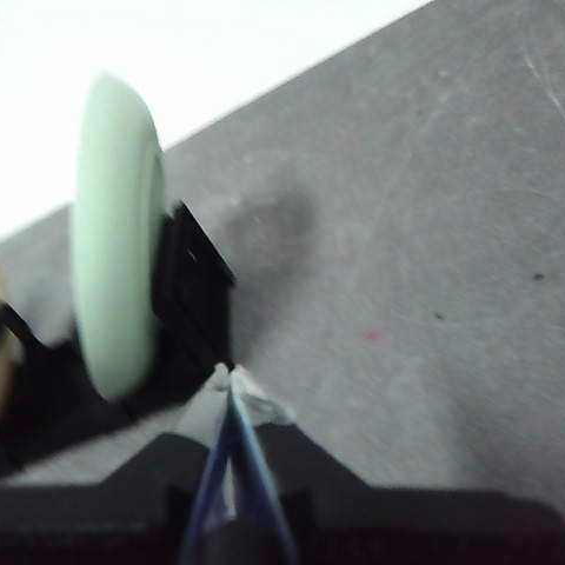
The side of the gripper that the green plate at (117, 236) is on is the left.
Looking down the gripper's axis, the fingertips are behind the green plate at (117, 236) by 5.2 in.
